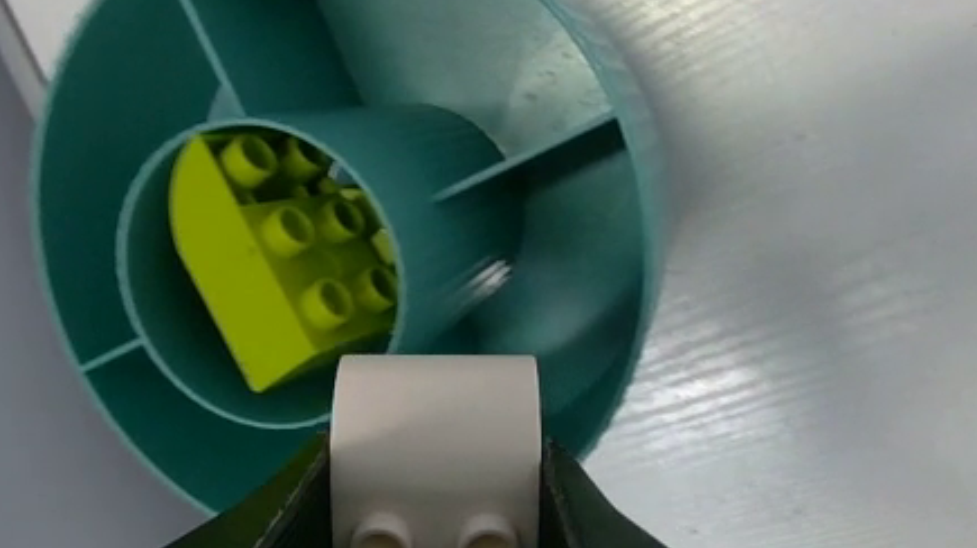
To tow the glossy white brick seen at (436, 522) over to the lime green brick seen at (288, 252), which way should the robot drag it, right or left?
left
From the camera's view, can you rule out the lime green brick seen at (288, 252) being to the left of the glossy white brick seen at (436, 522)?
no
